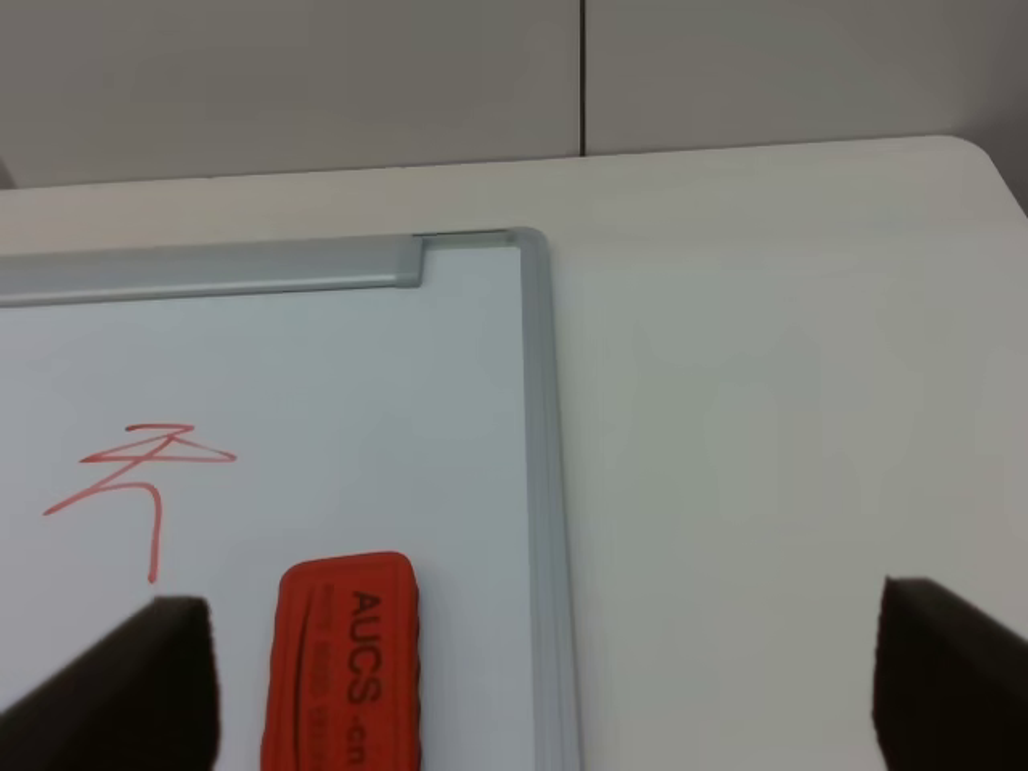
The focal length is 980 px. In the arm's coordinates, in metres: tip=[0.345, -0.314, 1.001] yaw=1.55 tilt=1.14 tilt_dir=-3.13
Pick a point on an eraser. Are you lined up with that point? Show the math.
Eraser: at (346, 659)
Going straight down, the gripper lands: below the image
Gap right in the image: about -0.079 m
Gap up in the image: about 0.125 m
Image right, in the arm's axes = (cos(yaw), sin(yaw)) = (cos(1.55), sin(1.55)) = (0.021, 1.000)
Image up, in the arm's axes = (-sin(yaw), cos(yaw)) = (-1.000, 0.021)
Move = gap right * image right + gap up * image up = -0.079 * (0.021, 1.000) + 0.125 * (-1.000, 0.021) = (-0.127, -0.076) m
New position = tip + move = (0.345, -0.314) + (-0.127, -0.076) = (0.218, -0.390) m
Length of the move = sqrt((-0.127)^2 + (-0.076)^2) = 0.148 m
Lined up (within 0.02 m)? 0.148 >= 0.02, so no
